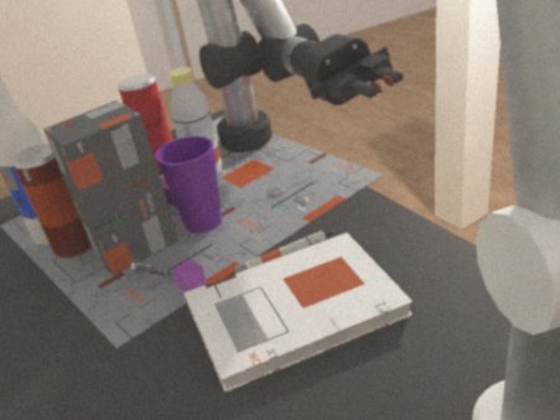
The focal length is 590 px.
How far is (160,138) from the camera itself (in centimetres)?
83.1

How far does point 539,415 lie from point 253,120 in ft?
1.98

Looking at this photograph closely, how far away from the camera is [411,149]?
2.70 m

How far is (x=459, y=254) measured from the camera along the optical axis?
2.003ft

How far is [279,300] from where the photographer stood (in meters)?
0.56

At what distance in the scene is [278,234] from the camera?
0.68 metres

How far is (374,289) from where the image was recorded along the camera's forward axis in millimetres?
559

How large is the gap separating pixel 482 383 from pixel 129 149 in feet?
1.34

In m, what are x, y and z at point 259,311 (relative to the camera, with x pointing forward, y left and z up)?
(0.555, 0.020, -0.097)

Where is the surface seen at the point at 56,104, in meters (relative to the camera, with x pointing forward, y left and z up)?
(1.496, 0.576, 0.271)

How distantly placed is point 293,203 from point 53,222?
287mm

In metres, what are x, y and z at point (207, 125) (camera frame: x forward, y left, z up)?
(0.791, 0.098, 0.114)

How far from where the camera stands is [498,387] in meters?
0.43

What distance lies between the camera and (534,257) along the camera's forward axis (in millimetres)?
287

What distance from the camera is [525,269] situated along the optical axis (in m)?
0.30
